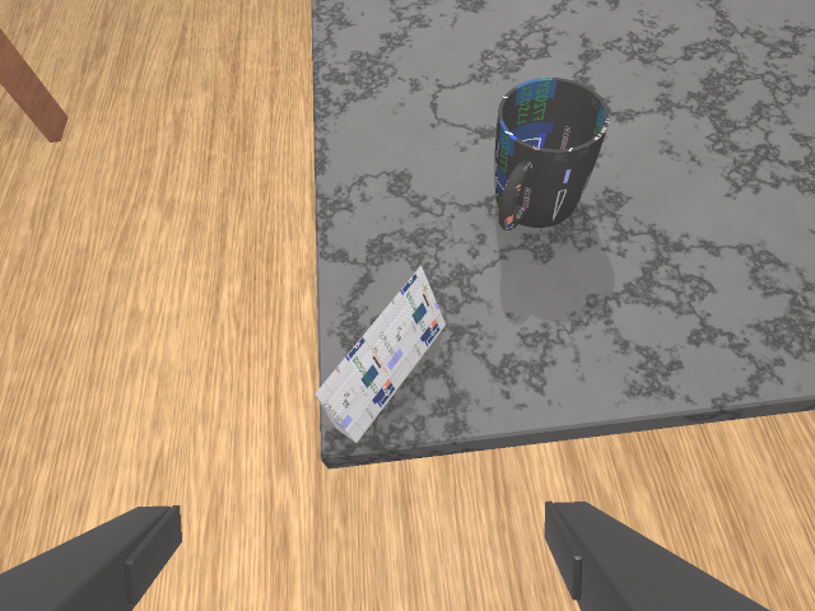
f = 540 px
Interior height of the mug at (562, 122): 7.8 cm
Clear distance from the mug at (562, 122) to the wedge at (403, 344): 7.1 cm
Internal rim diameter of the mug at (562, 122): 6.7 cm
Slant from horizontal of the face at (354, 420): 73°
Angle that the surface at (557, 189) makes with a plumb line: 2°
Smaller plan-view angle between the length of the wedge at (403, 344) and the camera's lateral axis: 54°
